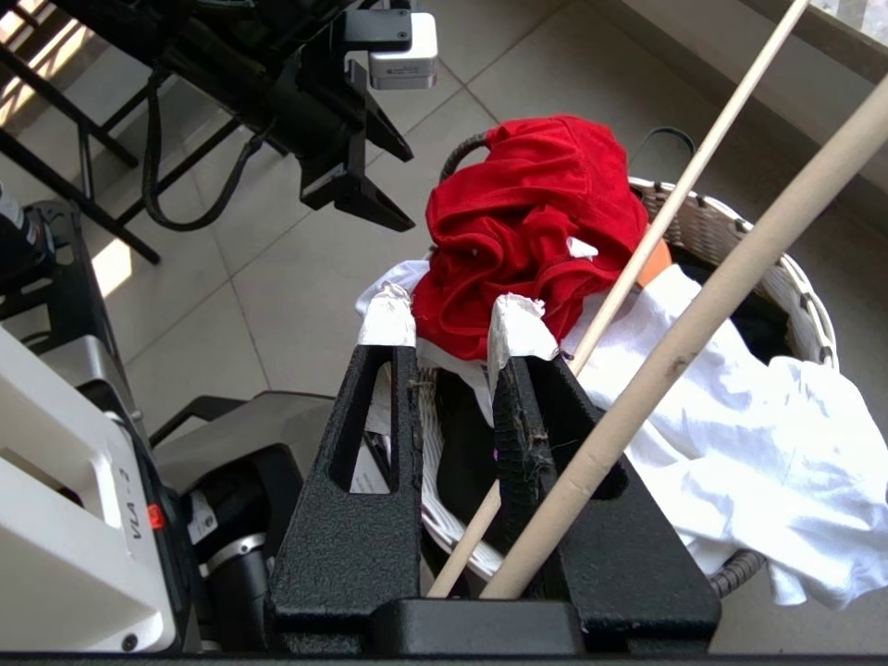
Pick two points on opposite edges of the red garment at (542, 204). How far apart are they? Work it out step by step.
Actual size ≈ 22.9 cm
Edge pixels: (452, 354), (593, 122)
Size in pixels = √((593 − 452)² + (354 − 122)²) = 271 px
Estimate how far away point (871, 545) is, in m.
0.36
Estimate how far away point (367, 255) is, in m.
1.10
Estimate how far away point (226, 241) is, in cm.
132.2
